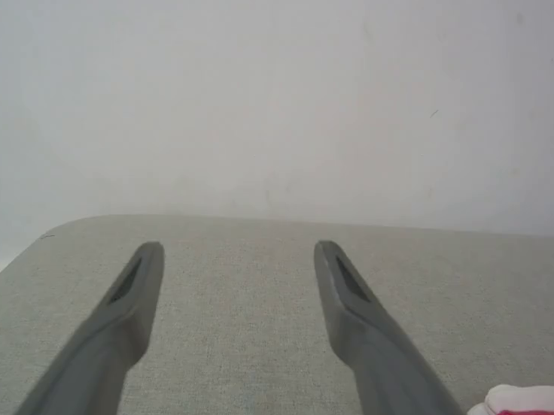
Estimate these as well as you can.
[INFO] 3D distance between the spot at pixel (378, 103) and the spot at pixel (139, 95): 0.359 meters.
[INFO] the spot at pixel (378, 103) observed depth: 0.557 meters.
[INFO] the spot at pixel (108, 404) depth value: 0.069 meters.
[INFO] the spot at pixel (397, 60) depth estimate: 0.528 meters.
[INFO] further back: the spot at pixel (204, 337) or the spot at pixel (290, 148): The spot at pixel (290, 148).
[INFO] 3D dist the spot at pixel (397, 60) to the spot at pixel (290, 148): 0.197 meters.
